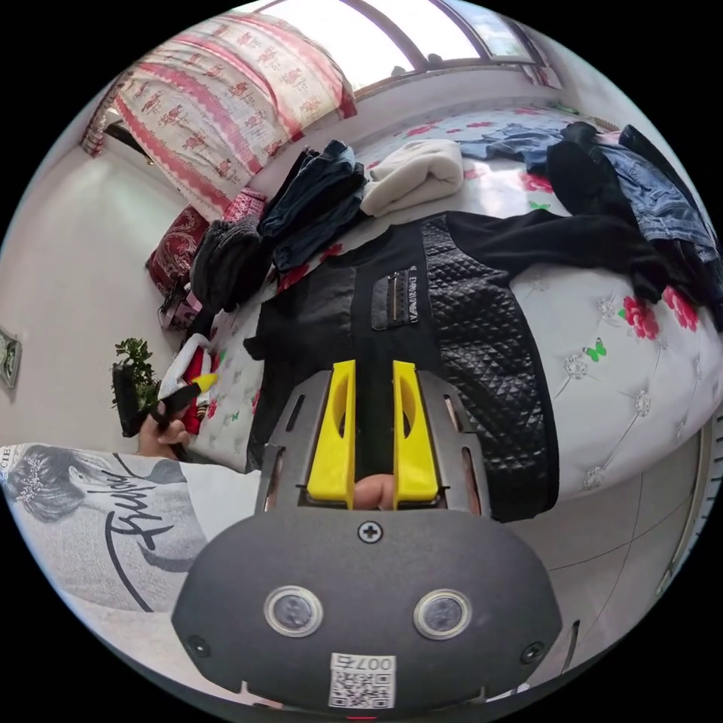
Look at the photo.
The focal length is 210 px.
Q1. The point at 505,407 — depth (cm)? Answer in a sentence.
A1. From where the picture was taken, the point at 505,407 is about 19.0 cm away.

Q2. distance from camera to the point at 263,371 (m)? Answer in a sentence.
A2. From where the picture was taken, the point at 263,371 is about 0.463 m away.

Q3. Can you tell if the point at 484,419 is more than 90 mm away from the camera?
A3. yep

